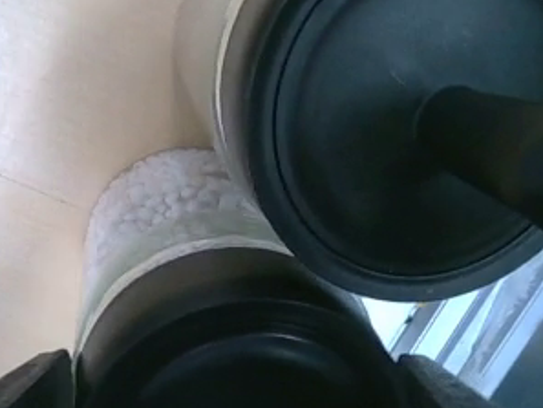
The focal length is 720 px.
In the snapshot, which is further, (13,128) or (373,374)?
(13,128)

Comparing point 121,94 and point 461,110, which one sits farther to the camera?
point 121,94

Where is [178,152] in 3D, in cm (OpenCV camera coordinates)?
(-2.6, -1.4, 20.4)

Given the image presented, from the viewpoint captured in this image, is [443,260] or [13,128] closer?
[443,260]

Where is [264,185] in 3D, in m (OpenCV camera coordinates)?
(-0.001, -0.003, 0.110)

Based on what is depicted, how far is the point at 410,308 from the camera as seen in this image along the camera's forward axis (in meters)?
0.248

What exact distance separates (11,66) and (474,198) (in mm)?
137

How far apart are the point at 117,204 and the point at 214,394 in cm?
8.4

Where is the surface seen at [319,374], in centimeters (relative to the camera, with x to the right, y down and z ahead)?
(0.8, 2.8, 11.7)

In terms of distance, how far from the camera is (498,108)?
89 mm

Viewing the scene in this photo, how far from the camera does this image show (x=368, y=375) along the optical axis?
11.9 cm

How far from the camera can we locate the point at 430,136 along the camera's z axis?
10.4 centimetres

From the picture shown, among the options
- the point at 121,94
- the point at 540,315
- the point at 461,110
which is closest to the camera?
the point at 461,110

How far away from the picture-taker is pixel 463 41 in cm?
10.7

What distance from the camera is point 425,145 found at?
0.351 ft

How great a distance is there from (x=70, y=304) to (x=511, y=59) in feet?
0.521

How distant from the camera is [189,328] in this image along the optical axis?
113 millimetres

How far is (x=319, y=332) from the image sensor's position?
11.6 centimetres

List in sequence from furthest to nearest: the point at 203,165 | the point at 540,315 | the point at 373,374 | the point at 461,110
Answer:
the point at 540,315 → the point at 203,165 → the point at 373,374 → the point at 461,110

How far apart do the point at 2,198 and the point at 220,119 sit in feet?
0.351

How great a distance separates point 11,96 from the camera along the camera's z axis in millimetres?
200

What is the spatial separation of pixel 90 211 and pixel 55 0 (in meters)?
0.059

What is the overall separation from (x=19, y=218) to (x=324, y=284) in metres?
0.119
